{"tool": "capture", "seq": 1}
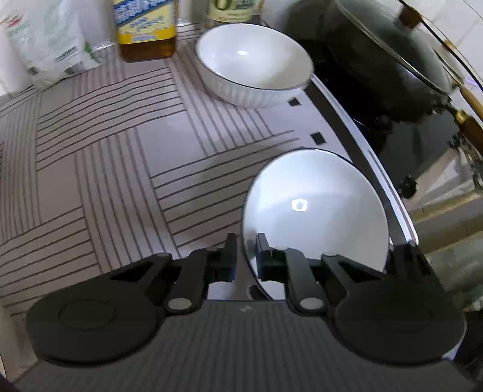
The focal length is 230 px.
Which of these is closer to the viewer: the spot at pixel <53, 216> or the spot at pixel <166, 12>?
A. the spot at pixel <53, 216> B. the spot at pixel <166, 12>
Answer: A.
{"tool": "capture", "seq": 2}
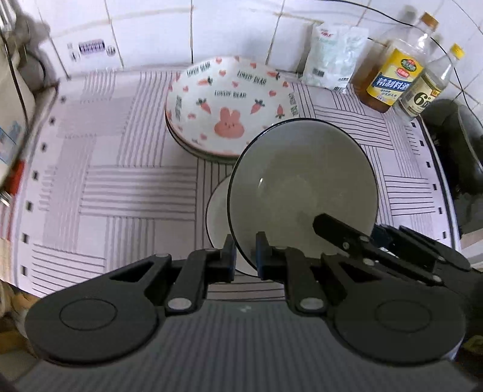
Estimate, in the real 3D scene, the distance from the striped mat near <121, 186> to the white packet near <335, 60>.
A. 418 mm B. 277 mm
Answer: A.
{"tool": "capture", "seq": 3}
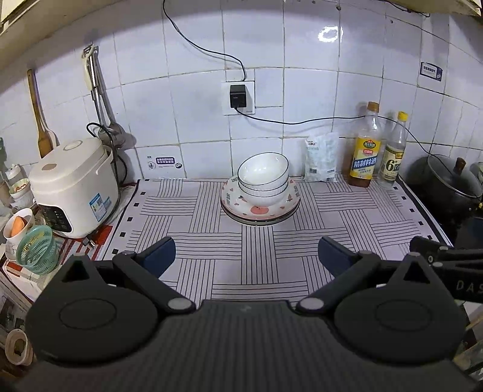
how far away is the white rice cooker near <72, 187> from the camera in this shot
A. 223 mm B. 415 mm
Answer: B.
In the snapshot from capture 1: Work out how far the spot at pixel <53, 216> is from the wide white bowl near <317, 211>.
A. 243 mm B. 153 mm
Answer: A.
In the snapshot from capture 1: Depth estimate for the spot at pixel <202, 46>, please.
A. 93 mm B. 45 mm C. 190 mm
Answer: C.
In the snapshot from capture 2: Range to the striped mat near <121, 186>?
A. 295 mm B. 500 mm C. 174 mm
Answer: A.
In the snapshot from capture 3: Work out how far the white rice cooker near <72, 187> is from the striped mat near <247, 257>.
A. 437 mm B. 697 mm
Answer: A.
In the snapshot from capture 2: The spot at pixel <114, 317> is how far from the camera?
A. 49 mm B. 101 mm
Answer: A.
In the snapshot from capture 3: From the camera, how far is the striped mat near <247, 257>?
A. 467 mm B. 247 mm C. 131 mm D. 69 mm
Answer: A.
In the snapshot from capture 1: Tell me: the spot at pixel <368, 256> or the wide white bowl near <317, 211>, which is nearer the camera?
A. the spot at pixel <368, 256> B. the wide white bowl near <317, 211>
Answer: A.
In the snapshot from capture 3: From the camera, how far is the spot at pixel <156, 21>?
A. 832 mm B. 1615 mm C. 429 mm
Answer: C.
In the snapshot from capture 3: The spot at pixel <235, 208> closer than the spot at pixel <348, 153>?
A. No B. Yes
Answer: B.
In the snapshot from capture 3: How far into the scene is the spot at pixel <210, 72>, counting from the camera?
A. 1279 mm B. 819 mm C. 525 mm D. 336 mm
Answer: C.
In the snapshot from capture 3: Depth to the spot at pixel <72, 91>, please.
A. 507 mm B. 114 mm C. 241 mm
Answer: A.
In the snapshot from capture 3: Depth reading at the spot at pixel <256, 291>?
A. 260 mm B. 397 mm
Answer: B.
